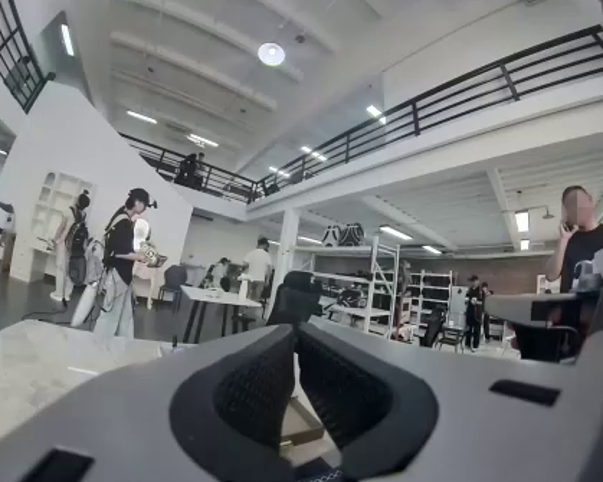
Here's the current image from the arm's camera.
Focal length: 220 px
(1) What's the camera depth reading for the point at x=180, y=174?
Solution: 16.9 feet
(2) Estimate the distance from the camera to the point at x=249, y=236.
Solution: 22.2 feet
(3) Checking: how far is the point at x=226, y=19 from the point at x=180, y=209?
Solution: 14.1 feet
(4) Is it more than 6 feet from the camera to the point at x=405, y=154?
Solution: yep
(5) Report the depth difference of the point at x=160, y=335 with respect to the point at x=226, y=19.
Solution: -1.8 feet
